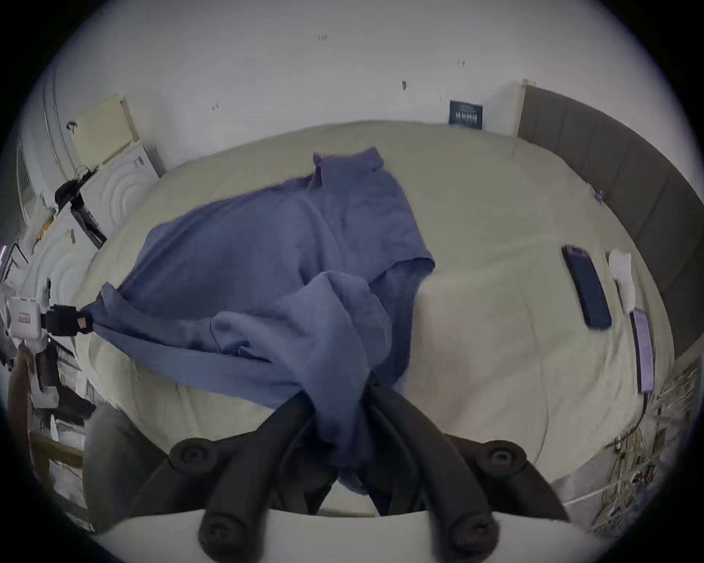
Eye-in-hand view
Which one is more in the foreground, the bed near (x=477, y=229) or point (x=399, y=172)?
The bed near (x=477, y=229)
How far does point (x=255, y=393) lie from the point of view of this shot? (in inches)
5.7 in
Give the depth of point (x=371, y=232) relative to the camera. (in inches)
9.7 in
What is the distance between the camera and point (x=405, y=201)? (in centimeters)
30.3 cm
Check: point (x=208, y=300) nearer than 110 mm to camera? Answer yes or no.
No
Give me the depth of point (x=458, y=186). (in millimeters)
338 mm
